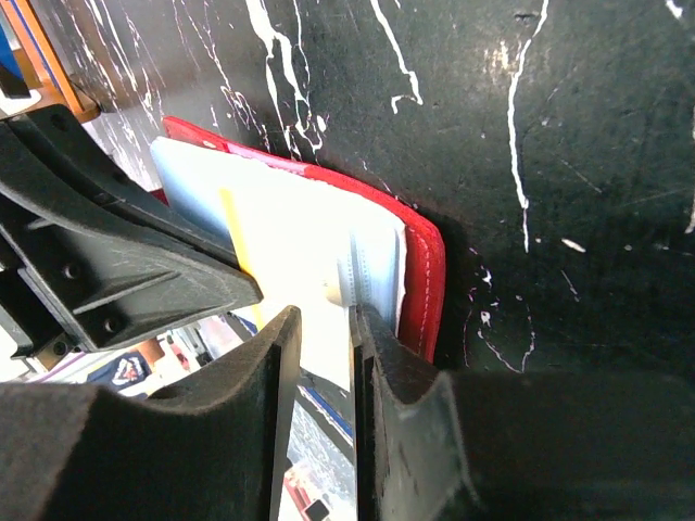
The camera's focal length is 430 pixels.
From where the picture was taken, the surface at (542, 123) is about 72 millimeters away.
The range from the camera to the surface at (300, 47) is 117 millimeters.
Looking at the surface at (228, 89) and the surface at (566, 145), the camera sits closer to the surface at (566, 145).
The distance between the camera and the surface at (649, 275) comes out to 70 millimeters.
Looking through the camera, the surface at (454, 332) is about 125 millimeters away.
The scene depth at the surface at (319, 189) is 133 millimeters.
